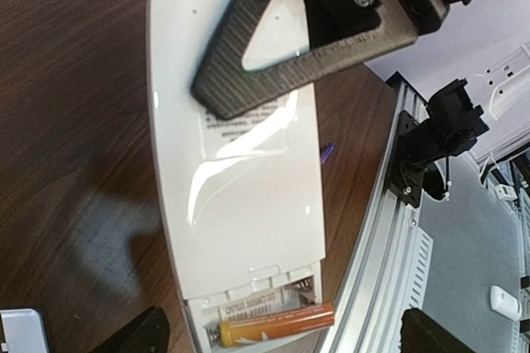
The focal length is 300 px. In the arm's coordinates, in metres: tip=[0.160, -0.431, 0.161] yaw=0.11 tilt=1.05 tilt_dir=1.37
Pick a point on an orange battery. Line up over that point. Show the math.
Orange battery: at (274, 326)
Going straight down, the gripper lands at: (278, 328)
Error right in the picture: about -0.001 m
Error up in the picture: about 0.001 m
Picture right, in the arm's axes = (cos(yaw), sin(yaw)) = (cos(0.11), sin(0.11)) = (0.994, 0.110)
Picture up, in the arm's axes = (-sin(yaw), cos(yaw)) = (-0.110, 0.994)
Move = error right * picture right + error up * picture up = -0.001 * (0.994, 0.110) + 0.001 * (-0.110, 0.994) = (-0.001, 0.001) m
Goal = tip + move = (0.160, -0.431) + (-0.001, 0.001) = (0.159, -0.430) m
Length of the move = sqrt((-0.001)^2 + 0.001^2) = 0.001 m
Lined up before the move (within 0.02 m)? 0.001 < 0.02, so yes
